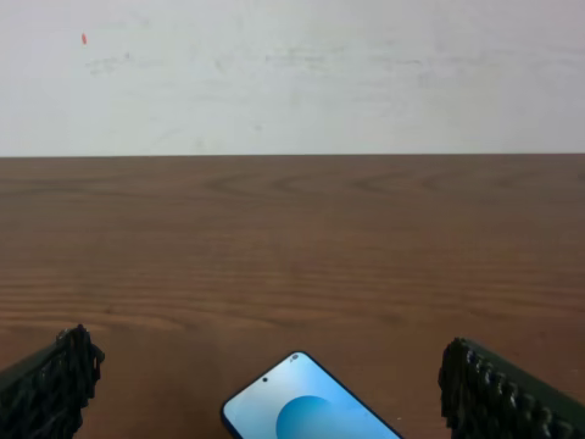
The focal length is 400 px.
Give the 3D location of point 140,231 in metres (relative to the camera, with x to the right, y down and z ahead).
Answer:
(-0.167, 0.013, 0.425)

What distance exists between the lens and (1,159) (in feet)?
1.868

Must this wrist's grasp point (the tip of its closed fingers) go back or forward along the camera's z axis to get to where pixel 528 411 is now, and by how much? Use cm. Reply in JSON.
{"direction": "back", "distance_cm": 2.2}

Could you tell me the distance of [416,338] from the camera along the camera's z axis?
1.043 ft

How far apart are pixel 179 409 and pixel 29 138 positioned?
50.6 cm

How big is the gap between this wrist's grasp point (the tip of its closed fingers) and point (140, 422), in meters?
0.199

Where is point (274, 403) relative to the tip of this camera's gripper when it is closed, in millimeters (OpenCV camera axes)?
(-5, 84, 158)

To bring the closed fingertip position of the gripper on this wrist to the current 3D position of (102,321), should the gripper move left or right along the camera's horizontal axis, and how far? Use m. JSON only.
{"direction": "left", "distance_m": 0.148}

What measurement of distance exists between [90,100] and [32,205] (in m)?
0.176

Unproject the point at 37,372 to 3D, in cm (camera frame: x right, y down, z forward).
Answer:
(-5.2, 3.1, 7.7)

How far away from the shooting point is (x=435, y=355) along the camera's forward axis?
305mm

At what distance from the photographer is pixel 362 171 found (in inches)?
22.90

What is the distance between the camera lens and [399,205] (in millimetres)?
498

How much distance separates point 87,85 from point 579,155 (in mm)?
768

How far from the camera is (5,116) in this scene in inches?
21.36

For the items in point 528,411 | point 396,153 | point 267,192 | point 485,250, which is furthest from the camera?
point 396,153

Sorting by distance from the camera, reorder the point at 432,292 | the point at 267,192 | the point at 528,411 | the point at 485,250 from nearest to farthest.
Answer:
the point at 528,411, the point at 432,292, the point at 485,250, the point at 267,192

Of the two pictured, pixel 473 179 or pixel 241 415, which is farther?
pixel 473 179

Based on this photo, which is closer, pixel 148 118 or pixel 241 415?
pixel 241 415

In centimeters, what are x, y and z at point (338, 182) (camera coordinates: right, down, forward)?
(6.2, -5.1, 54.7)

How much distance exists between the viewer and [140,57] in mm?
525

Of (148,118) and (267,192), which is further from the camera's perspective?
(148,118)

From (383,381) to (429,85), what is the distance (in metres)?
0.459

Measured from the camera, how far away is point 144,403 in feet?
0.840

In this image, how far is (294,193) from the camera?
1.688 ft

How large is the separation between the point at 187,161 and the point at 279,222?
0.699 feet

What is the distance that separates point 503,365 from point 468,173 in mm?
556
